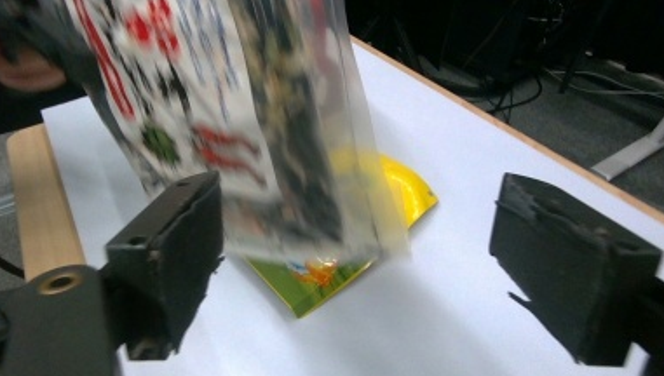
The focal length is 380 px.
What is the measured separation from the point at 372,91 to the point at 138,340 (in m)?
0.535

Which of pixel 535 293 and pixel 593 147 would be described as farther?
pixel 593 147

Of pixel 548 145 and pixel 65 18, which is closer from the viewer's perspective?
pixel 65 18

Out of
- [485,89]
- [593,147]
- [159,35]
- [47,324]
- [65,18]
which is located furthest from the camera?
[485,89]

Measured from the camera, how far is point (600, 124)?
158.8 cm

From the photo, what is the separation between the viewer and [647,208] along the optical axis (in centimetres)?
41.8

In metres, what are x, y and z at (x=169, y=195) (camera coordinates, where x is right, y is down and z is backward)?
(-0.035, 0.002, -0.081)

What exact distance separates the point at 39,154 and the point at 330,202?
1.642ft

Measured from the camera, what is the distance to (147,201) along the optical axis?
1.329 feet

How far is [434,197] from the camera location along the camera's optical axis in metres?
0.404

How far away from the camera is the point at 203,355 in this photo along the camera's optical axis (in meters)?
0.296

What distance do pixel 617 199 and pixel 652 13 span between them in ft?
6.001

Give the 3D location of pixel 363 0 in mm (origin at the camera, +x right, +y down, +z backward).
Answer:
(136, -814, -1623)

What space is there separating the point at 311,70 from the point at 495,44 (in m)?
1.628

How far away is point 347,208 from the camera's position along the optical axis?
0.543 feet

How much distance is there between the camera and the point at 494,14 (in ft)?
4.644

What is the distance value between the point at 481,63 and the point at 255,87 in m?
1.665

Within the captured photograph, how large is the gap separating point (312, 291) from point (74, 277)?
268mm

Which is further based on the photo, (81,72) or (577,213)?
(81,72)

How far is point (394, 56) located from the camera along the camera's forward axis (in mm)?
1724

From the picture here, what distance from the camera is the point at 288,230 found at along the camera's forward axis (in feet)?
0.613

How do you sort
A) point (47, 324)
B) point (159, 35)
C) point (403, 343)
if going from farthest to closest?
point (403, 343) → point (159, 35) → point (47, 324)

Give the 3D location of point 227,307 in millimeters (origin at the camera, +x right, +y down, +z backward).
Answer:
(-90, 102, -324)
